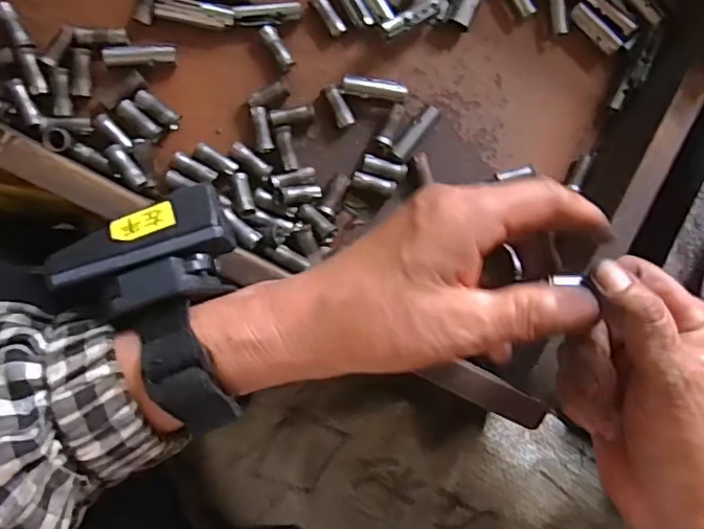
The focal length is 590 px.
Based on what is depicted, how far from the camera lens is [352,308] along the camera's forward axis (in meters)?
0.225

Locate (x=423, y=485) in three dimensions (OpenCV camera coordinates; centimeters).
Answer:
(4.4, 13.8, 37.2)

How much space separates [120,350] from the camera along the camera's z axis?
0.232m

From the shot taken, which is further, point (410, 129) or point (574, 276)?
point (410, 129)

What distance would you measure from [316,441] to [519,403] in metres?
0.120

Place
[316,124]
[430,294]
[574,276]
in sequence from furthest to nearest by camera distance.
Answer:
[316,124] > [574,276] > [430,294]

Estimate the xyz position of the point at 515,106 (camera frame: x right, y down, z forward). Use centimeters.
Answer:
(10.2, -9.9, 36.3)

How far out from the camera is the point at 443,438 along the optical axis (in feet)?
1.199

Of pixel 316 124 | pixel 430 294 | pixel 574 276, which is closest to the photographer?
pixel 430 294

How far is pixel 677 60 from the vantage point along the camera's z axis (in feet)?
1.088

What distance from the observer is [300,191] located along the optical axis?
33.3 centimetres

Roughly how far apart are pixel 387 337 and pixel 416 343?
1.1 cm

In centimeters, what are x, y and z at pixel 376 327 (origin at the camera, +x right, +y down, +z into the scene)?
(0.9, 2.4, 22.3)

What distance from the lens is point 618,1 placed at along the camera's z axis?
0.355 metres

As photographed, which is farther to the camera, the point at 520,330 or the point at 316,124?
the point at 316,124

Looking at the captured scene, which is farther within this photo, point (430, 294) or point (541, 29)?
point (541, 29)

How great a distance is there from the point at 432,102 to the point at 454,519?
251 mm

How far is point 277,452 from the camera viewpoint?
345 millimetres

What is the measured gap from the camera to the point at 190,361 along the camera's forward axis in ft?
0.730

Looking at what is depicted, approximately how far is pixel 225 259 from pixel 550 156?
0.692 ft

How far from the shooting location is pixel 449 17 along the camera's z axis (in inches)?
13.48

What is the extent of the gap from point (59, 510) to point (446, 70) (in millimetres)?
296

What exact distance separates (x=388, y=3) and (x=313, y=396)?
0.235 meters
